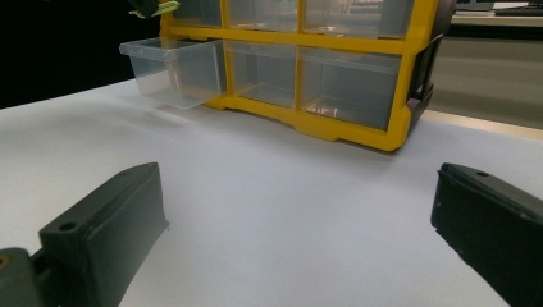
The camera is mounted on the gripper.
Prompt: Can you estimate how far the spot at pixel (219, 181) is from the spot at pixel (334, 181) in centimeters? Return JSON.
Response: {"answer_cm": 11.1}

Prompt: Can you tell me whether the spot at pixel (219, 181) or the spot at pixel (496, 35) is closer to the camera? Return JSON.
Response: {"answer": "spot at pixel (219, 181)"}

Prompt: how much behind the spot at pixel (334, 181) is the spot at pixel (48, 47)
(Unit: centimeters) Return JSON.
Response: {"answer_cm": 46.5}

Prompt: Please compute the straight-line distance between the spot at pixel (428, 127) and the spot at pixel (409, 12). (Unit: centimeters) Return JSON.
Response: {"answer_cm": 16.9}

